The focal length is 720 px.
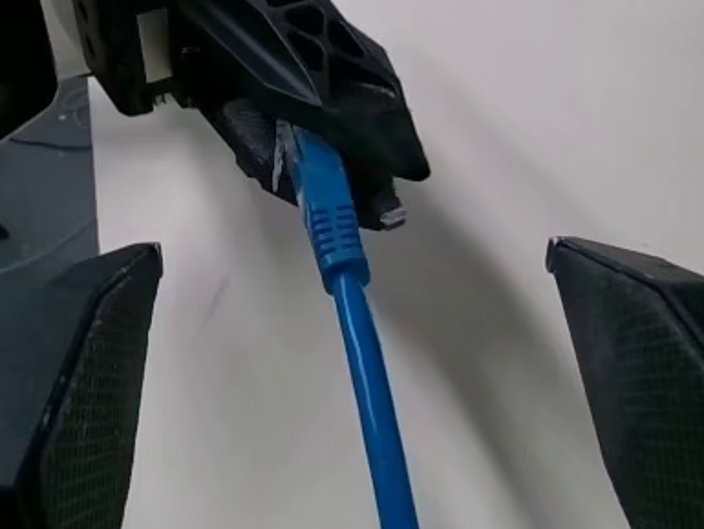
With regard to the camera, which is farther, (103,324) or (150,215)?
(150,215)

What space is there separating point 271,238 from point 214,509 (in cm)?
9.3

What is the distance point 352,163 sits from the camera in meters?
0.14

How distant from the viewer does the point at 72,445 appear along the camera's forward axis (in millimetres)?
64

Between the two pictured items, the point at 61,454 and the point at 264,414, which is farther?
the point at 264,414

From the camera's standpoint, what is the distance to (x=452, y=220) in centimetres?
23.8

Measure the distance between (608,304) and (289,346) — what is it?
148 millimetres

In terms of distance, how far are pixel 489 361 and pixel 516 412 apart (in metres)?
0.02

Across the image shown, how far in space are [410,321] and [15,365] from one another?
16.3 cm

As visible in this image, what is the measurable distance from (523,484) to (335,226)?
0.305 ft

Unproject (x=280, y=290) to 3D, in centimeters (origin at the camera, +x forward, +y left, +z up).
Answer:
(24.2, 2.4, -0.8)

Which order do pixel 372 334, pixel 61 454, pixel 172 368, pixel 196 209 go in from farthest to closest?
pixel 196 209
pixel 172 368
pixel 372 334
pixel 61 454

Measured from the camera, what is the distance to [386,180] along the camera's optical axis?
0.497ft

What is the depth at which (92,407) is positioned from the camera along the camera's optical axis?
0.230ft

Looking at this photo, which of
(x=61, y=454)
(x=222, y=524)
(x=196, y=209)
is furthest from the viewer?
(x=196, y=209)

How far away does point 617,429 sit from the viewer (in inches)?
3.57

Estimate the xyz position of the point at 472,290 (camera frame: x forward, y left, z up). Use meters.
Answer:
(0.222, -0.035, -0.007)

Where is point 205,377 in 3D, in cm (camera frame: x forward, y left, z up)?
(23.0, 4.7, -3.6)

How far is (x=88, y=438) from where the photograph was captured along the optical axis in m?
0.07

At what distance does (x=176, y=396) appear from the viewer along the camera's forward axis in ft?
0.75

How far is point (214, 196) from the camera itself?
0.28 meters

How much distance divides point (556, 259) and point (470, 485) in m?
0.10

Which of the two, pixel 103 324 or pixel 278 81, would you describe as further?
pixel 278 81
